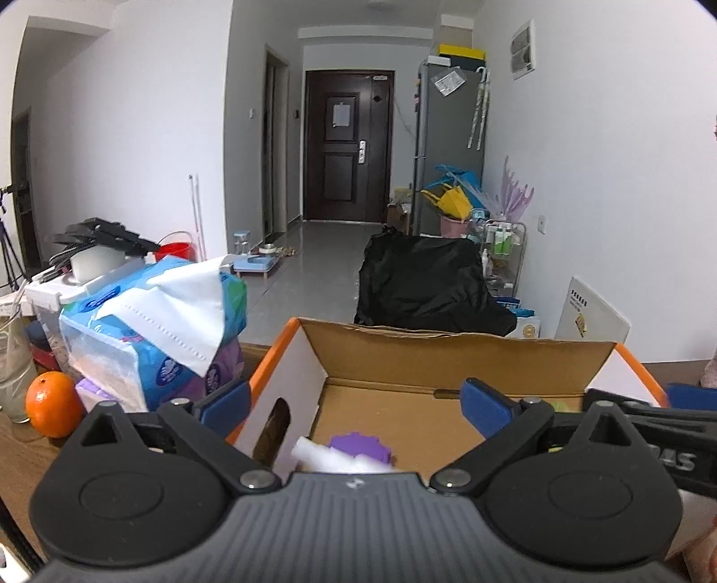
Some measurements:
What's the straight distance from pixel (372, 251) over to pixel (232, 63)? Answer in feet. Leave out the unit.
6.6
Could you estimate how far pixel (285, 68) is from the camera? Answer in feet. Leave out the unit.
10.2
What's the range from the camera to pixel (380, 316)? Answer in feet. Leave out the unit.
4.0
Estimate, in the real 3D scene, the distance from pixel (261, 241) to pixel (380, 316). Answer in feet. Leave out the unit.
7.4
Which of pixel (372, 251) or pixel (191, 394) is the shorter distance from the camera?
pixel (191, 394)
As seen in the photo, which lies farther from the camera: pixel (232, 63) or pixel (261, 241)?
pixel (261, 241)
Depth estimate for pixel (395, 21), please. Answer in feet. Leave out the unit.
9.7
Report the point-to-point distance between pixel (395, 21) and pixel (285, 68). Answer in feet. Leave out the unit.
4.7
